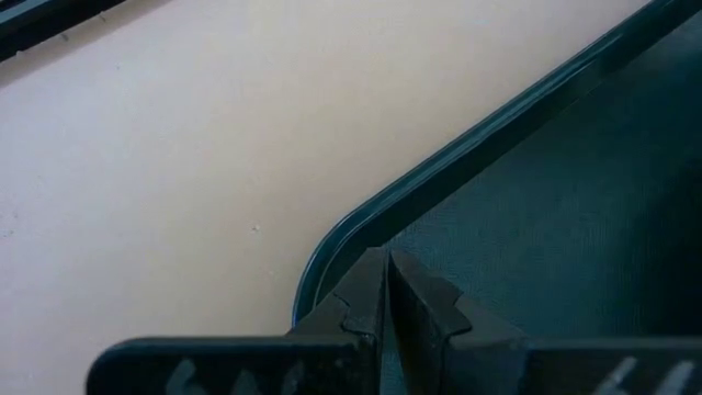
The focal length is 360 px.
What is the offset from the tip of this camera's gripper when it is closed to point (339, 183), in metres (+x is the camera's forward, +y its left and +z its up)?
(0.094, 0.019, 0.029)

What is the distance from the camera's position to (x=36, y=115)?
0.20 metres

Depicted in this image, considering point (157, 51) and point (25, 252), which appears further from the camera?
point (157, 51)

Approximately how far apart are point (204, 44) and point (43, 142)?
4.20 inches

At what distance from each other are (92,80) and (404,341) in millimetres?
233

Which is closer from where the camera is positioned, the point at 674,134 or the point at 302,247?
the point at 302,247

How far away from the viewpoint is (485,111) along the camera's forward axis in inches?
8.64

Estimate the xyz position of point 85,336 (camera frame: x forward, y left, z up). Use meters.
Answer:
(0.179, 0.137, -0.069)

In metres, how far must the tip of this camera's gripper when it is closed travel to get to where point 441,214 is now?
0.10

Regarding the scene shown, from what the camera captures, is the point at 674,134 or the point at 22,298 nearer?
the point at 22,298

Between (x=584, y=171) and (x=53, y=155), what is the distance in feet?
1.02

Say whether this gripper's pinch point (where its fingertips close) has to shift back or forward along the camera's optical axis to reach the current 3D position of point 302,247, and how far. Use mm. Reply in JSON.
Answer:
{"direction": "forward", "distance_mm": 85}

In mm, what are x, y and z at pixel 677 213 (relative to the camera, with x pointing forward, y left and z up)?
(213, -196, -8)

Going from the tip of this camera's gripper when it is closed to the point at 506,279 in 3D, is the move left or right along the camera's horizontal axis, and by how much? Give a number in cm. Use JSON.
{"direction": "right", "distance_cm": 7.5}

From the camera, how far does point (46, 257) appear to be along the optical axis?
0.19 metres

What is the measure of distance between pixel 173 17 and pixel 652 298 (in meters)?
0.33

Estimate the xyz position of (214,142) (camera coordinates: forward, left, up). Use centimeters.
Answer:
(20.5, 8.1, 3.4)

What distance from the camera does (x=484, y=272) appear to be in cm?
19.7

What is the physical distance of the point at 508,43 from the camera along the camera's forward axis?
0.759 feet

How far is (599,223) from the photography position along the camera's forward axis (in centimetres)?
20.9

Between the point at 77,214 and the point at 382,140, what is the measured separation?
174mm

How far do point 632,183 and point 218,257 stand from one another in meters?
0.25

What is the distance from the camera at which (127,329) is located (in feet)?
0.59

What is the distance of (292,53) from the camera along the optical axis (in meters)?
0.22

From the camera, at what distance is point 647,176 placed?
0.22m
